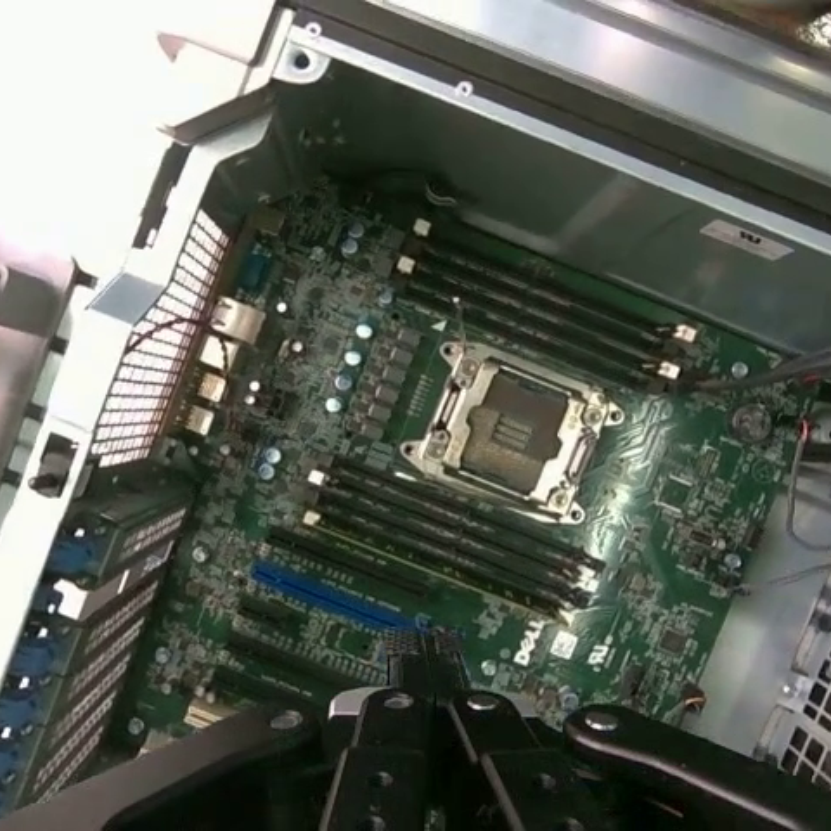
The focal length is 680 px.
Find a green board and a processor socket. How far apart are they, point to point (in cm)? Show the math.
Green board: pixel (677, 494), depth ≈ 35.9 cm
Processor socket: pixel (515, 428), depth ≈ 35.7 cm
Offset across the image ≈ 9.4 cm
Depth offset = 35.9 − 35.7 = 0.2 cm
Total distance = √(offset across the image² + depth offset²) = √(9.4² + 0.2²) = 9.4 cm
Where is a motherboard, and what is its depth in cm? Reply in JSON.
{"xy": [457, 437], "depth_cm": 35.4}
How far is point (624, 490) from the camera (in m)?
0.359
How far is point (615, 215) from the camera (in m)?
0.274
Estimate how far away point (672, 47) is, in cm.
37.8
